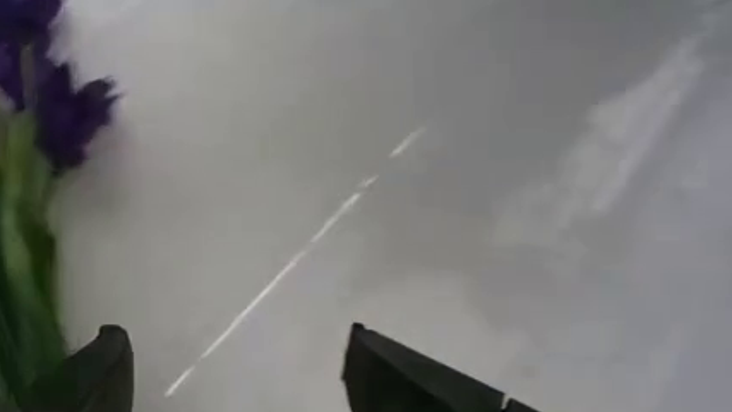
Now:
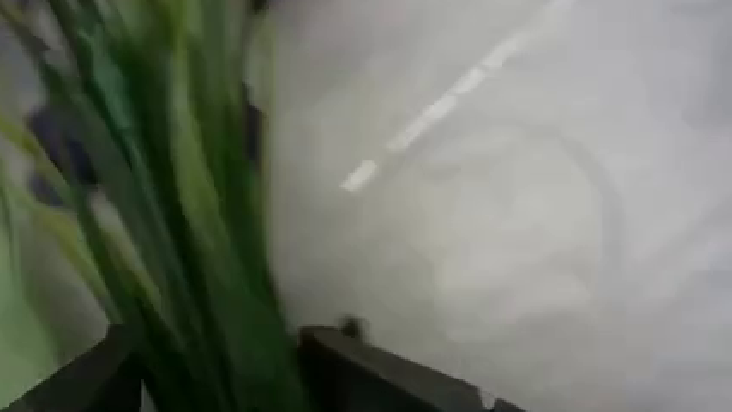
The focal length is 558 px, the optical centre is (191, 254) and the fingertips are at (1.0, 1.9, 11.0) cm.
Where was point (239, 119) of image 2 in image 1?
[43, 239]
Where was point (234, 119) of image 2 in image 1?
[40, 237]
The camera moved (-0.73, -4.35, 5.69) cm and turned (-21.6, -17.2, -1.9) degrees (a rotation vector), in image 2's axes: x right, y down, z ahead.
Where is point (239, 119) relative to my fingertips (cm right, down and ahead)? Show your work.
Same point in image 1: (43, 239)
Lens distortion: small
Without the rotation = (43, 239) rotated by (21.6, 17.2, 1.9) degrees = (215, 16)
Shift in y = 16 - 119 = -103 px
Pixels from centre = 16 - 254 = -238 px
Depth = (focal length · move down - pixels from centre · move ahead) / shift = (558 · (-4.35) - (-238) · 5.69) / (-103) = (-2427.3 - (-1354.22)) / (-103) = -1073.08 / (-103) = 10.4 cm
Right of the camera = (x - centre x) · depth / focal length = (239 - 191) · 10.4 / 558 = 0.9 cm
Down from the camera = (y - centre y) · depth / focal length = (119 - 254) · 10.4 / 558 = -2.5 cm
From the fingertips = (right, down, depth) - fingertips = (0.9, -2.5, 10.4) - (1.0, 1.9, 11.0) = (-0.1, -4.4, -0.6) cm
Between the fingers? no
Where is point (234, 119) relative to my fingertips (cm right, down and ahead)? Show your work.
Same point in image 1: (40, 237)
Lens distortion: small
Without the rotation = (40, 237) rotated by (21.6, 17.2, 1.9) degrees = (212, 14)
Shift in y = 14 - 119 = -105 px
Pixels from centre = 14 - 254 = -240 px
Depth = (focal length · move down - pixels from centre · move ahead) / shift = (558 · (-4.35) - (-240) · 5.69) / (-105) = (-2427.3 - (-1365.6)) / (-105) = -1061.7 / (-105) = 10.1 cm
Right of the camera = (x - centre x) · depth / focal length = (234 - 191) · 10.1 / 558 = 0.8 cm
Down from the camera = (y - centre y) · depth / focal length = (119 - 254) · 10.1 / 558 = -2.4 cm
From the fingertips = (right, down, depth) - fingertips = (0.8, -2.4, 10.1) - (1.0, 1.9, 11.0) = (-0.2, -4.3, -0.9) cm
Between the fingers? no
